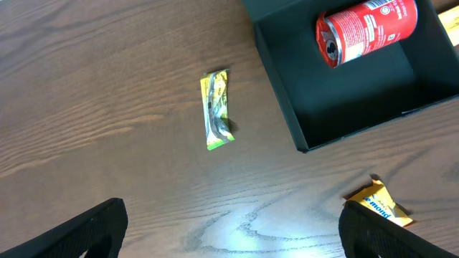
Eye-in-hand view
In comparison with the green packet at (214, 79), is the box at (338, 100) positioned left or right in the photo?
=> Right.
If the gripper moves 0.14 m straight forward, do its fingertips overshoot the position level with the box at (338, 100)?
=> No.
With the green packet at (214, 79) as the goal, is the required motion of the yellow snack packet at (374, 197) to the left or to the right in the image?
=> Left.
quick one: in the image, would the yellow snack packet at (374, 197) go down or up to get to the green packet at (214, 79)?
=> Up.
On screen, must the yellow snack packet at (374, 197) move down or up to reach the box at (338, 100)?
=> Up.
